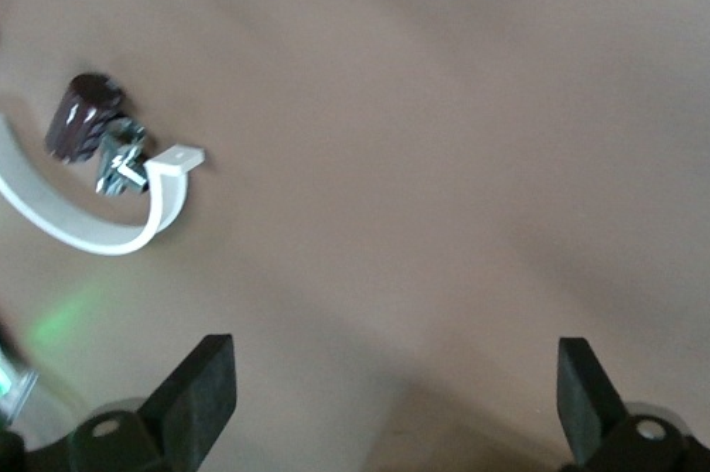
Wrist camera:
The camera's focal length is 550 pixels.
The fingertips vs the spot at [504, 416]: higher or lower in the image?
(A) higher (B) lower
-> A
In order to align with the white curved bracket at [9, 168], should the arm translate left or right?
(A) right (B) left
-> B
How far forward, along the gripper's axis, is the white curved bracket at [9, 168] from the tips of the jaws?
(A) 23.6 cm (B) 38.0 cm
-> A
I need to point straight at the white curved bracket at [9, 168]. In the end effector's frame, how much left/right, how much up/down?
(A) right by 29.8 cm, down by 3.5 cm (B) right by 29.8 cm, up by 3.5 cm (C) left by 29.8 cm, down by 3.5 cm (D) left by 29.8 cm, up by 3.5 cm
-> D
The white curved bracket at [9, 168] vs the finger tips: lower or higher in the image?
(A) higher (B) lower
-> A
